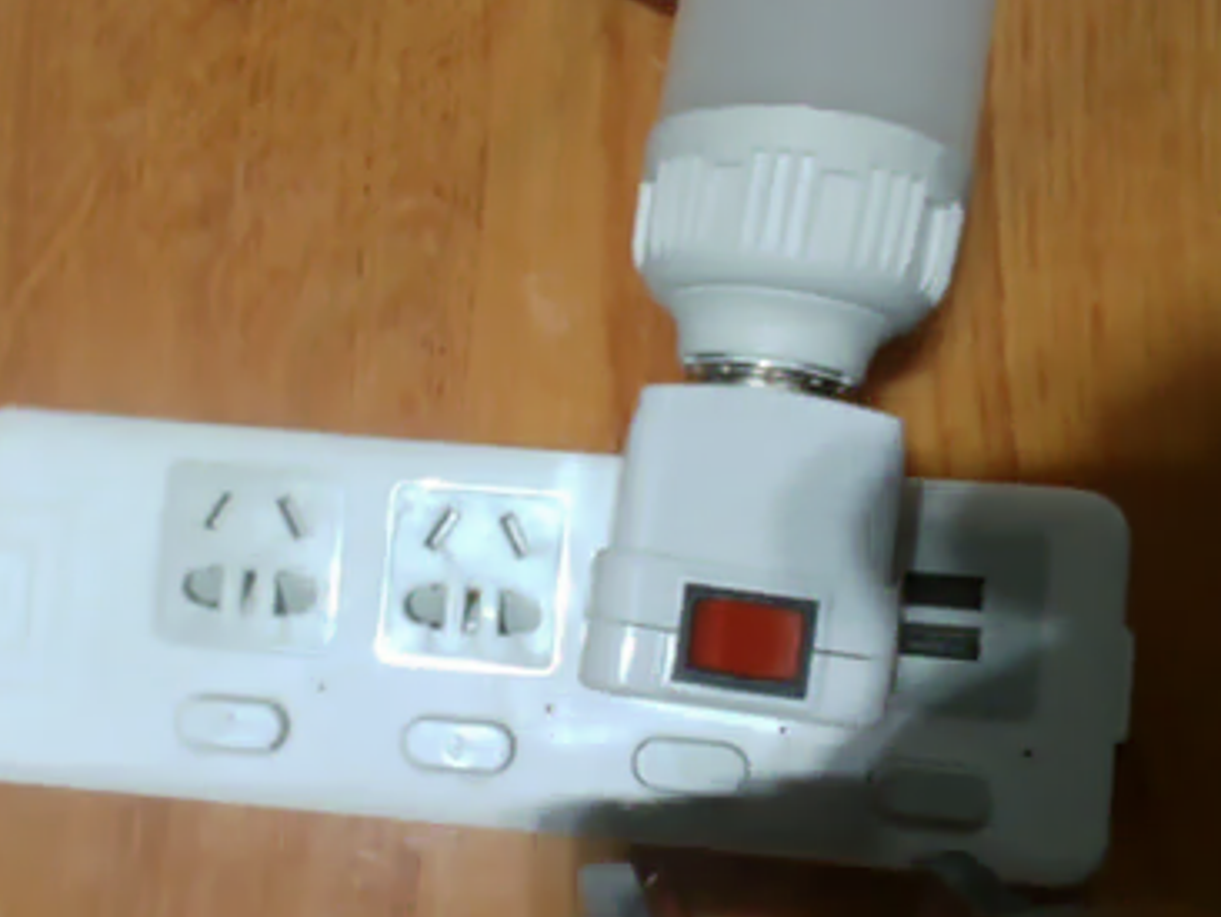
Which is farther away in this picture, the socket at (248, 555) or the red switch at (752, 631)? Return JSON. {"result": "socket"}
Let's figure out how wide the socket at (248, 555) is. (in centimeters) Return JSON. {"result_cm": 3.4}
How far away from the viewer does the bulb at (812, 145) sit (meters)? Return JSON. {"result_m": 0.209}
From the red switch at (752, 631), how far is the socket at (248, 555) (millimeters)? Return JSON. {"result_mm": 109}
